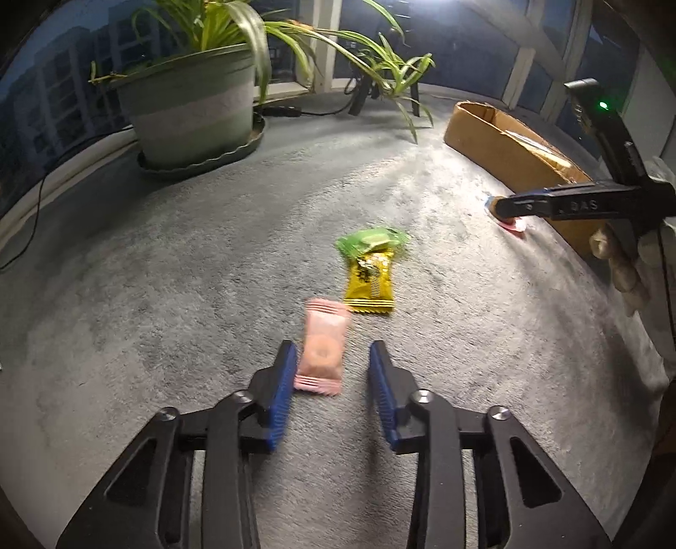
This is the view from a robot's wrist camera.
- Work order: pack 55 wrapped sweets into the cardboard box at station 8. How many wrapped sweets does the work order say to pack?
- 55 wrapped sweets
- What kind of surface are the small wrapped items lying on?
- They are lying on a grey, slightly textured surface.
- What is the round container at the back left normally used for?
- Growing a plant
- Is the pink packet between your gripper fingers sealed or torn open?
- Sealed
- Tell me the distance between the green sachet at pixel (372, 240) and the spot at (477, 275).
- 0.083 metres
